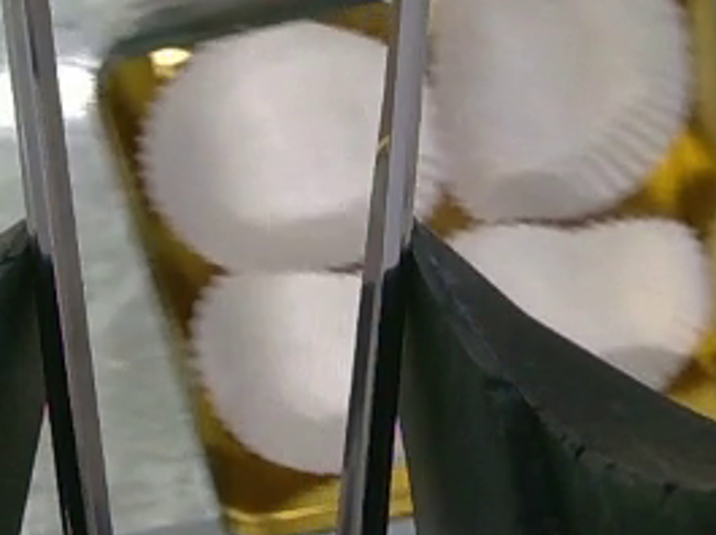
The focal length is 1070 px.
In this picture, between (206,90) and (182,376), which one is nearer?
(206,90)

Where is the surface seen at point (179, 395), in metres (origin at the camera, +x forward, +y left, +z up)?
(0.388, 0.065, -0.045)

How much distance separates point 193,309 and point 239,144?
0.06 metres

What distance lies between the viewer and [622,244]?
14.43 inches

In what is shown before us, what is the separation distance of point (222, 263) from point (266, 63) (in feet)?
0.21

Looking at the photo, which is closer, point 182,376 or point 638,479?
point 638,479

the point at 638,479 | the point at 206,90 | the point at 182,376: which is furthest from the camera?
the point at 182,376

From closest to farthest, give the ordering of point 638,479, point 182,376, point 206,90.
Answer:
point 638,479, point 206,90, point 182,376

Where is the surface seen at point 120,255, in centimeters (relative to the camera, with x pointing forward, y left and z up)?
(35.9, 8.1, 0.4)

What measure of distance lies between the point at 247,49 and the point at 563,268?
134mm

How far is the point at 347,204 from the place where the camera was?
1.135ft

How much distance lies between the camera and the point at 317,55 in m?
0.31

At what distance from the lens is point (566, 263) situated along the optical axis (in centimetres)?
36.9

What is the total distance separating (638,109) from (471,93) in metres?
0.05

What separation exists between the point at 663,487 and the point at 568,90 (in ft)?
0.96

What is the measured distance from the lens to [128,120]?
0.978 ft

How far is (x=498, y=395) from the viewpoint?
8.9 cm

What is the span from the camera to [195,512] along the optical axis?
0.41 meters

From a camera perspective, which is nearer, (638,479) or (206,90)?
(638,479)

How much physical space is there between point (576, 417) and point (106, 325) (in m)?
0.31

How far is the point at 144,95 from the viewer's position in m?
0.30

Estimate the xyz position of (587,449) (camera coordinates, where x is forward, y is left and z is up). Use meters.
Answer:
(0.075, -0.015, -0.012)

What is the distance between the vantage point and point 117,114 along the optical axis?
29.1cm
